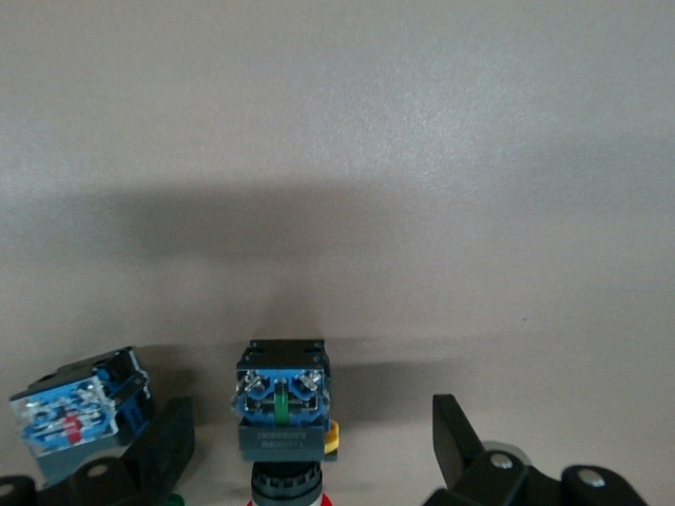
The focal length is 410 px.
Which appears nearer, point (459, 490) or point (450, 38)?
point (459, 490)

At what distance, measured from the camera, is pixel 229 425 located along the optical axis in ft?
0.603

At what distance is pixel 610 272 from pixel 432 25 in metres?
0.125

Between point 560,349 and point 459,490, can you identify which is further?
point 560,349

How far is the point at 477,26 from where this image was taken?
0.152 metres

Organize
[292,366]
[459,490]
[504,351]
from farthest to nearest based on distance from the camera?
[504,351] → [292,366] → [459,490]

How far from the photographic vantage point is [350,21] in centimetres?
15.1

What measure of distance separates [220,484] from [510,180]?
7.38 inches

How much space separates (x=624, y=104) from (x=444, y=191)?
0.078m

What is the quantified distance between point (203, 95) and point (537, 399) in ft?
0.630

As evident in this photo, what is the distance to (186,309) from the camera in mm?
173

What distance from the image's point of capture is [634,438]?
0.617 feet

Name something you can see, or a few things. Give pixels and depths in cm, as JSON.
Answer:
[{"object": "red button", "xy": [283, 423], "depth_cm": 15.2}, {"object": "desk", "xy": [338, 158], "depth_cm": 16.1}]

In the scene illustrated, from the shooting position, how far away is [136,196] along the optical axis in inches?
6.42

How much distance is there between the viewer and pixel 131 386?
169mm

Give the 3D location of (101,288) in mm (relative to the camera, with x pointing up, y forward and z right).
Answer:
(-14, 170, -100)

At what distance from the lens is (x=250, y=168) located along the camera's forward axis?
0.530ft

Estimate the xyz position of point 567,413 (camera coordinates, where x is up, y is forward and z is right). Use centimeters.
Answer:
(-7.3, 18.5, 10.4)
